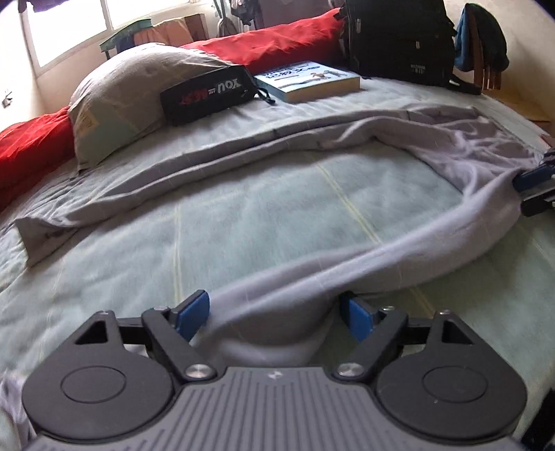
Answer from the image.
(1) Would you say the pale green bed cover located at (260, 208) or the book located at (312, 82) is farther from the camera?
A: the book
B: the pale green bed cover
Solution: A
(2) Would you say the grey pillow located at (139, 94) or point (247, 224) is farther from the camera?
A: the grey pillow located at (139, 94)
B: point (247, 224)
Solution: A
(3) Would you say point (398, 154) or the black backpack located at (399, 38) is farther from the camera?
A: the black backpack located at (399, 38)
B: point (398, 154)
Solution: A
(4) Would you say the black pouch located at (208, 94) or point (83, 229) is farther from the camera?
A: point (83, 229)
B: the black pouch located at (208, 94)
Solution: B
(5) Would you say point (390, 58) or point (297, 215) is farther from the camera?
A: point (297, 215)
B: point (390, 58)
Solution: B
(6) Would you say point (141, 197) or point (372, 56) is farther from the camera?
A: point (141, 197)
B: point (372, 56)
Solution: B
(7) Find the distance between the book located at (312, 82) and the black backpack located at (399, 38).
A: 62.1 cm
B: 33.3 cm
Solution: B
